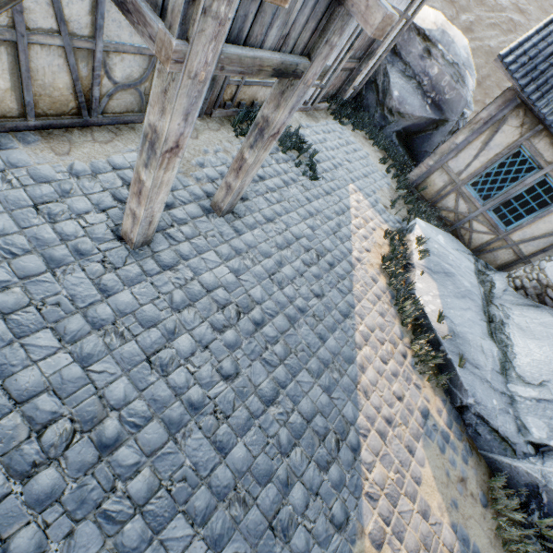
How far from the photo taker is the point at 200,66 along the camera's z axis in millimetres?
1932

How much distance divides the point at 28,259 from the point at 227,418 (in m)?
2.51

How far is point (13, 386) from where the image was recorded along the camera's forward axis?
7.64 feet

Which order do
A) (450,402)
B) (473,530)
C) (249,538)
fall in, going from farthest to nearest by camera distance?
(450,402)
(473,530)
(249,538)

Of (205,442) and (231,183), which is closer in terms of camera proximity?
(205,442)

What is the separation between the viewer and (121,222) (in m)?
3.51

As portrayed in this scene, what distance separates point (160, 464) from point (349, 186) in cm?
637

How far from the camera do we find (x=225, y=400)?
3.15m

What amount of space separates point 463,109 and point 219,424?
10.6 meters

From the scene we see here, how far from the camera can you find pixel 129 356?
2865 mm

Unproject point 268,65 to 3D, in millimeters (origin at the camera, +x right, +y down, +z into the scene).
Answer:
(-68, -1670, 2373)

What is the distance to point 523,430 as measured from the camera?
4.82 meters

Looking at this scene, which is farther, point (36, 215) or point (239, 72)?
point (36, 215)

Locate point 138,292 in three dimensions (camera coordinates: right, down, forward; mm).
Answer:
(-1511, 175, 3215)

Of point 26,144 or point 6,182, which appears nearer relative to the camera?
point 6,182

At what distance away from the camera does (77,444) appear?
2.36 m

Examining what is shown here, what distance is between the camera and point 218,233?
4.21 m

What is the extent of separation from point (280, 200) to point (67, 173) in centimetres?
313

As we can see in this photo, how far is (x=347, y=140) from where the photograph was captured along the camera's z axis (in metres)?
8.14

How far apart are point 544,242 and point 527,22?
166ft

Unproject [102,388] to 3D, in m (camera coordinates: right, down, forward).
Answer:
(-1.57, 1.01, 2.63)

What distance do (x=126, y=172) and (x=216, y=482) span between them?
12.4ft

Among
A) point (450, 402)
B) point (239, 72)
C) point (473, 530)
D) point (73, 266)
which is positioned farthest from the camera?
point (450, 402)
